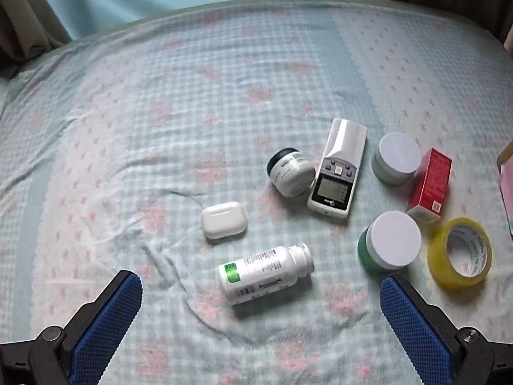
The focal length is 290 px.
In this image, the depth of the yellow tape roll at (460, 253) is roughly thirty-four centimetres.
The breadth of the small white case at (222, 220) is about six centimetres.
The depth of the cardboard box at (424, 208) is thirty-four centimetres.
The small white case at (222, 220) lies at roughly thirty-seven centimetres from the camera.
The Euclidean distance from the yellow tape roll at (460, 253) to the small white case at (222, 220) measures thirty-five centimetres.
